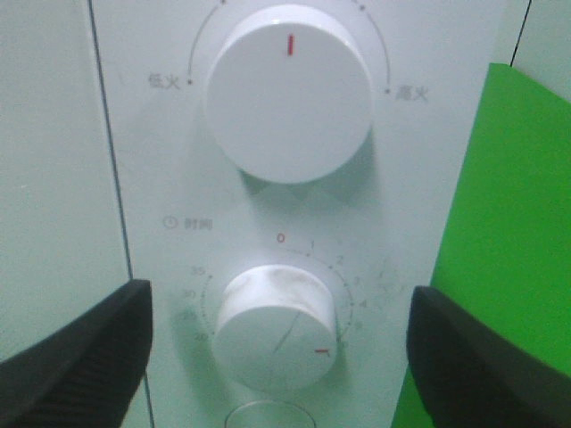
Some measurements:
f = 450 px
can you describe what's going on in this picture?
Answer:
it's a close-up of a white appliance control panel with white dials and chinese labels next to them. two dark gripper fingers poke in from the lower left and right, and there's a bright green area along the right side.
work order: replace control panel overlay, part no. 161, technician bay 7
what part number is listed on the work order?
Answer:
the part number listed is 161.
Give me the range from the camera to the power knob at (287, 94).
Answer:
9.2 centimeters
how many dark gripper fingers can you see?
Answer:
there are two dark gripper fingers.
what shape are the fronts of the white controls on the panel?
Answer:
round, like discs
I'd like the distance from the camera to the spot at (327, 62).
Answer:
9.0 centimeters
